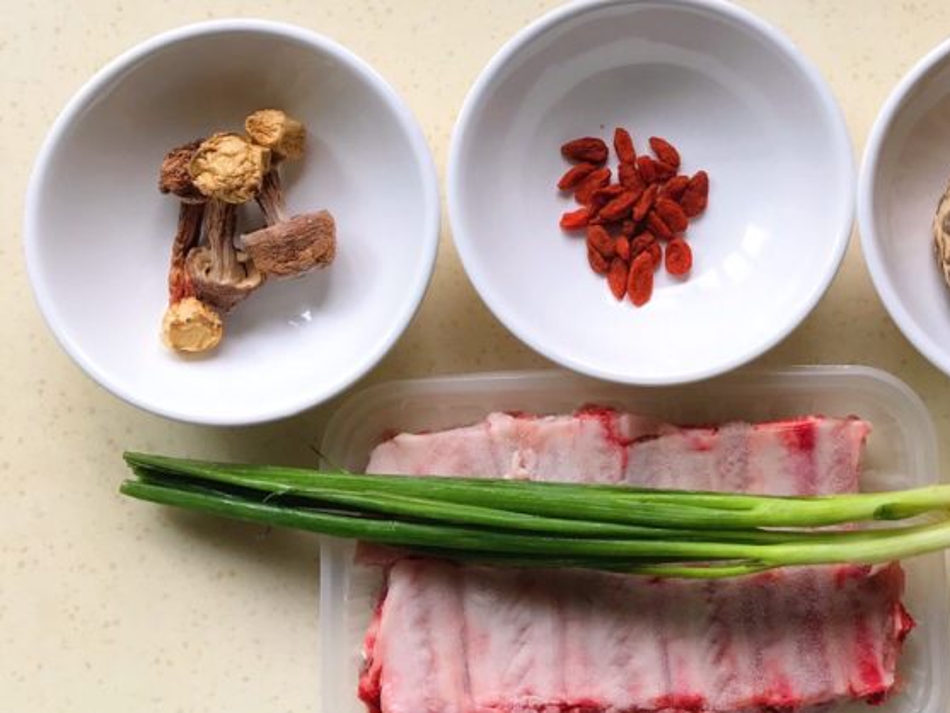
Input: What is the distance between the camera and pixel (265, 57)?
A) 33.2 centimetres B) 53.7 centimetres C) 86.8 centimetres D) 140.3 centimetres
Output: B
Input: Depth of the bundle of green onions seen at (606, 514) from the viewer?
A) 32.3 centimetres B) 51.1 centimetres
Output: B
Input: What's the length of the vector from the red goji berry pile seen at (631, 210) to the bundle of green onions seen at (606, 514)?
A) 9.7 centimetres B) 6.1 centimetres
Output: A
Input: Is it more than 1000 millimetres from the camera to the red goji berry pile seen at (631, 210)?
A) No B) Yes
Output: A
